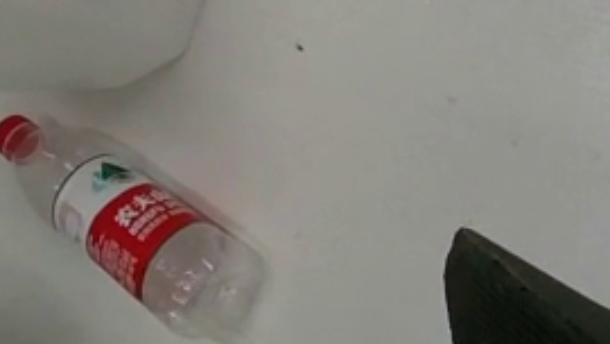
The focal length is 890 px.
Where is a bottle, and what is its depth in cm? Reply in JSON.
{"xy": [197, 274], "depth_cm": 50.6}
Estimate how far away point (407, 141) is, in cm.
47.5
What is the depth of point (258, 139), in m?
0.540
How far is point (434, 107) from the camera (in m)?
0.465
